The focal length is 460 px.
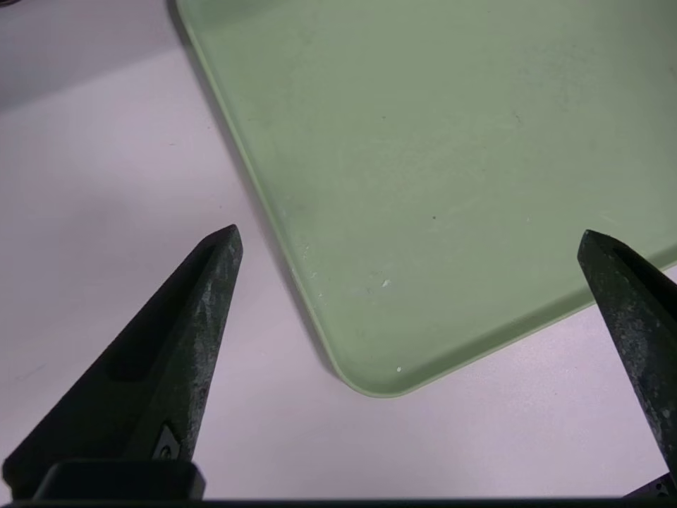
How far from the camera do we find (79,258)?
0.255 meters

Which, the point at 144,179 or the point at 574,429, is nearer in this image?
the point at 144,179

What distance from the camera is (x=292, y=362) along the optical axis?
0.268m

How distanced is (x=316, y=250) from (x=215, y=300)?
0.158 m

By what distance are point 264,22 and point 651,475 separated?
0.381 m

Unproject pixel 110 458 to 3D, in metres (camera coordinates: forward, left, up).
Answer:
(0.065, 0.032, -0.029)

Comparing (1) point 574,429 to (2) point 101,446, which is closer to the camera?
(2) point 101,446

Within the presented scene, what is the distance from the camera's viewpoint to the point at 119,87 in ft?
0.825

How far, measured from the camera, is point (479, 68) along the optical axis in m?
0.264

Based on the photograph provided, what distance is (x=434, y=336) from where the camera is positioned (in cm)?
27.2

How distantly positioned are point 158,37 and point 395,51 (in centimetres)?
13.0

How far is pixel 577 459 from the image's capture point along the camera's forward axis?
28.7cm

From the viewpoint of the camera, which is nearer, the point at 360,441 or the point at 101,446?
the point at 101,446

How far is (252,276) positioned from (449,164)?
5.20 inches

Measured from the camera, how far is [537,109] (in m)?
0.269

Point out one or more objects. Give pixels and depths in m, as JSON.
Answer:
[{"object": "green tray", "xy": [487, 142], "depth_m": 0.267}]

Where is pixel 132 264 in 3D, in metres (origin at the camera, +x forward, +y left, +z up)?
(0.257, 0.112, -0.006)

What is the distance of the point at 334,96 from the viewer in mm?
259
